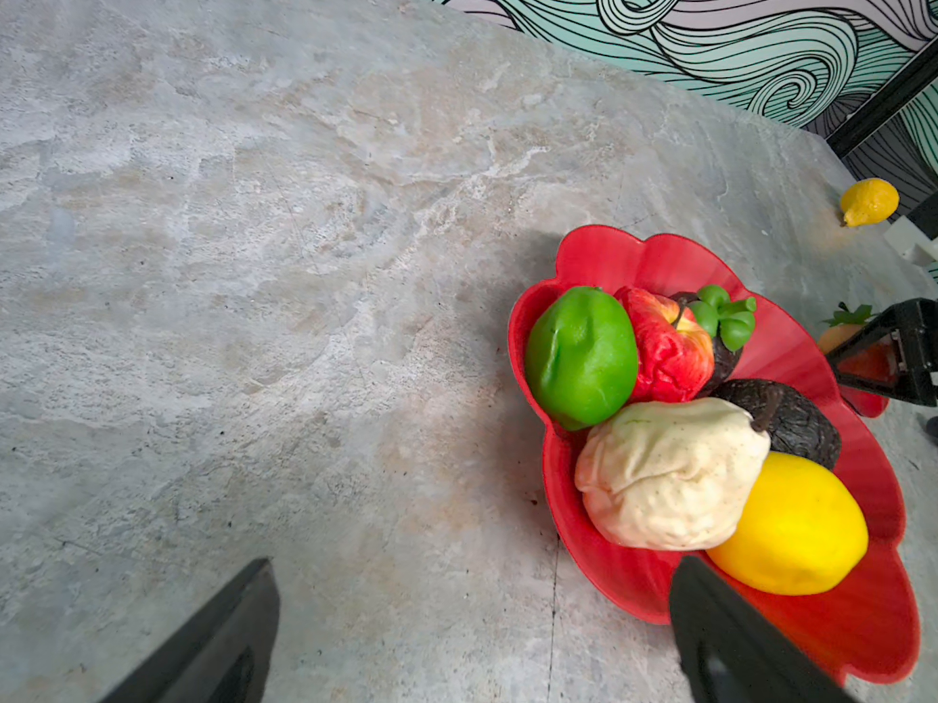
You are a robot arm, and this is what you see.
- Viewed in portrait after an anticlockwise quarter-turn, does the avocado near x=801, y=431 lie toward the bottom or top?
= top
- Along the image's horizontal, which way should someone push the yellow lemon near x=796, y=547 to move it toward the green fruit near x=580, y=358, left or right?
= left
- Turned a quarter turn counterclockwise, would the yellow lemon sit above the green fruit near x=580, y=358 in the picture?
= yes
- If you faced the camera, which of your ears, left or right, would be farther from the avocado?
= right
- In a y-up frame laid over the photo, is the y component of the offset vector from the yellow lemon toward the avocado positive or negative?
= positive
